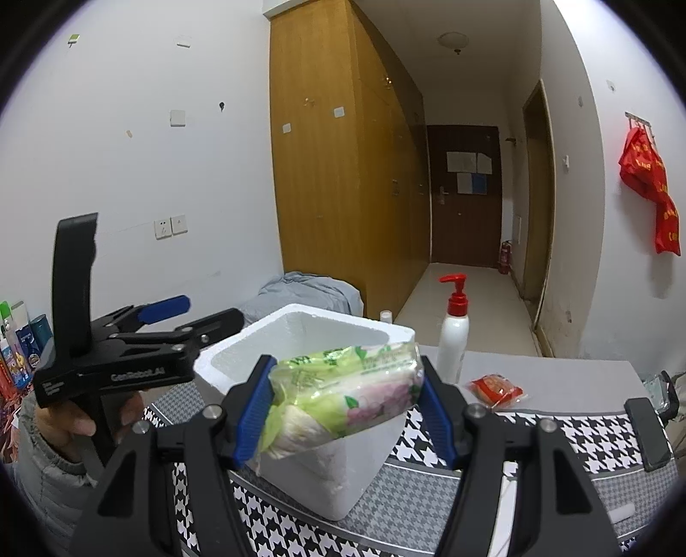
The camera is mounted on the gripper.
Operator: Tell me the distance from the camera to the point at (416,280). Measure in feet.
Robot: That's 9.6ft.
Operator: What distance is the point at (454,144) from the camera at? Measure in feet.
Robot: The depth is 9.9ft.
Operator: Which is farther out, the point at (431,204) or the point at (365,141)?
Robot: Farther: the point at (431,204)
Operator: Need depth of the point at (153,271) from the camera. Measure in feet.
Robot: Its depth is about 3.0ft.
